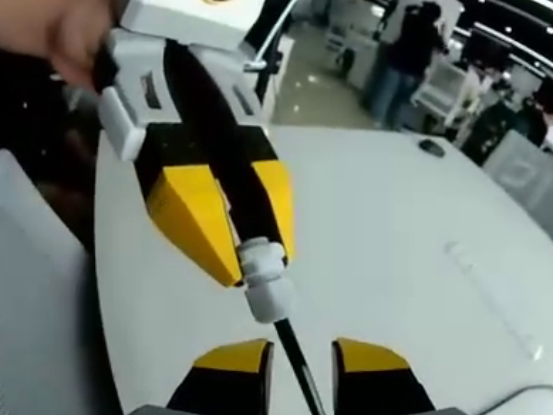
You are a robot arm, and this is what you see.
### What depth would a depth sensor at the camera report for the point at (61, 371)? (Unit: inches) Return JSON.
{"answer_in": 8.1}

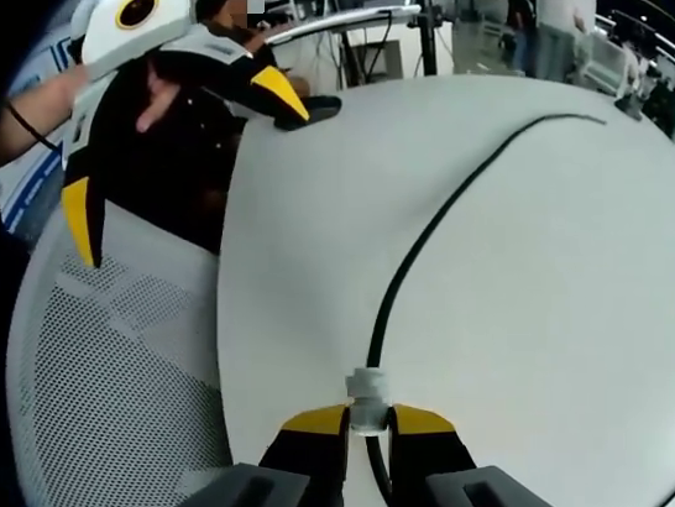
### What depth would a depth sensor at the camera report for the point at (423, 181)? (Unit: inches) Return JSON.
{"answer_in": 8.9}

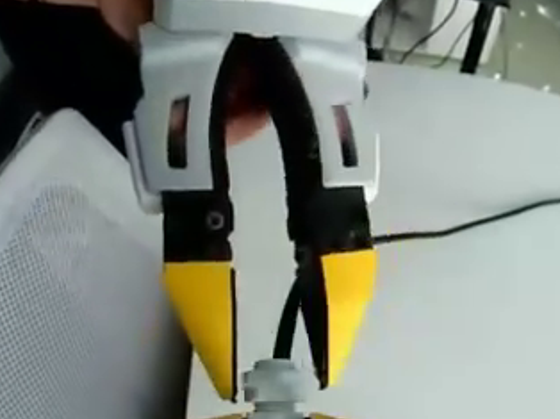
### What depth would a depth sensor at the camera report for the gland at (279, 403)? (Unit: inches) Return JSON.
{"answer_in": 4.1}

